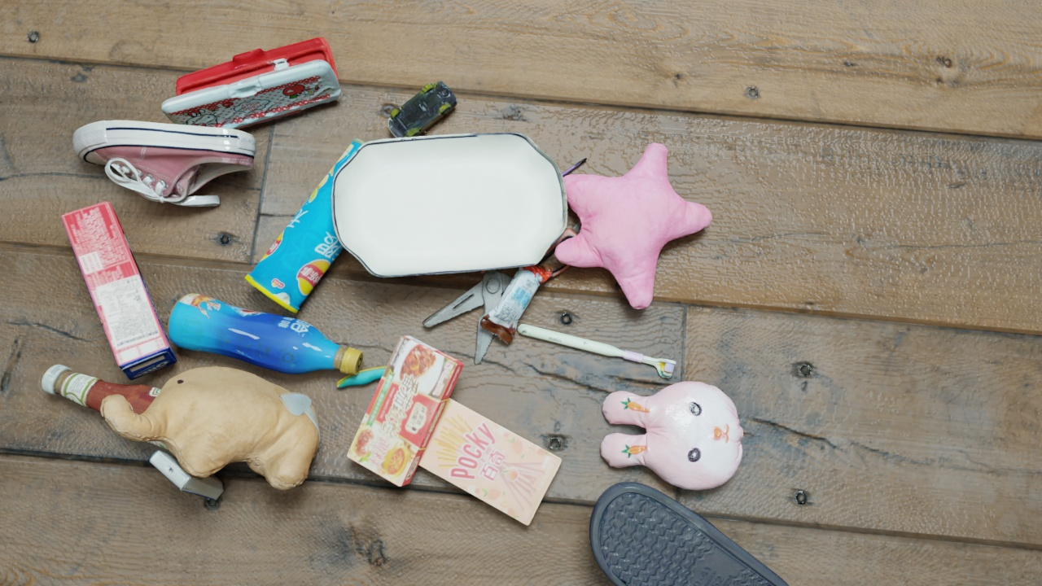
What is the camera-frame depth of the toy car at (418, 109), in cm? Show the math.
Opposite edges: (391, 134), (450, 89)
Actual span across the view ~ 9.2 cm
Apparent span = sqrt((450 - 391)**2 + (134 - 89)**2) = 74 px
Focal length ~ 750 px
Depth = focal length * actual span / apparent span = 750 * 9.2 / 74 = 93.2 cm
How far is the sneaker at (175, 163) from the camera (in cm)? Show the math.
Opposite edges: (73, 148), (254, 163)
Actual span across the view ~ 21.3 cm
Apparent span = sqrt((254 - 73)**2 + (163 - 148)**2) = 182 px
Depth = focal length * actual span / apparent span = 750 * 21.3 / 182 = 87.8 cm
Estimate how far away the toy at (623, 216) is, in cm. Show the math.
Opposite edges: (662, 144), (573, 266)
Actual span across the view ~ 18.0 cm
Apparent span = sqrt((662 - 573)**2 + (266 - 144)**2) = 151 px
Depth = focal length * actual span / apparent span = 750 * 18.0 / 151 = 89.4 cm
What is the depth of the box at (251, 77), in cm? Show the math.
Opposite edges: (163, 113), (334, 64)
Actual span across the view ~ 21.6 cm
Apparent span = sqrt((334 - 163)**2 + (113 - 64)**2) = 178 px
Depth = focal length * actual span / apparent span = 750 * 21.6 / 178 = 91.0 cm
